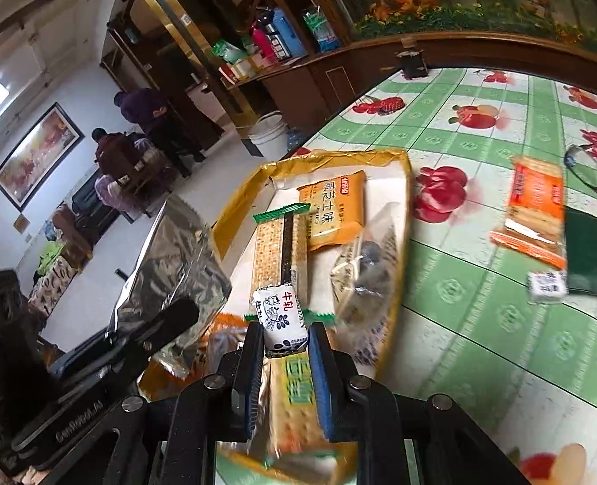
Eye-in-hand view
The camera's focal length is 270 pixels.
Q: How far into the scene is the tray @ [331, 159], counting from the camera?
A: About 30.4 cm
Q: Is it the spot at [305, 230] or the small white wrapped candy @ [280, 321] that's closer to the camera?
A: The small white wrapped candy @ [280, 321]
Q: Okay, the spot at [82, 203] versus the orange biscuit pack @ [331, 210]: which one's closer to the camera?
A: The orange biscuit pack @ [331, 210]
Q: Tell me which of the spot at [365, 425] and the spot at [393, 267] sits nearer to the lens.
A: The spot at [365, 425]
Q: Report the depth value at the spot at [207, 453].
A: About 4.9 cm
Q: depth check: the spot at [221, 36] beyond the spot at [221, 387]?
A: Yes
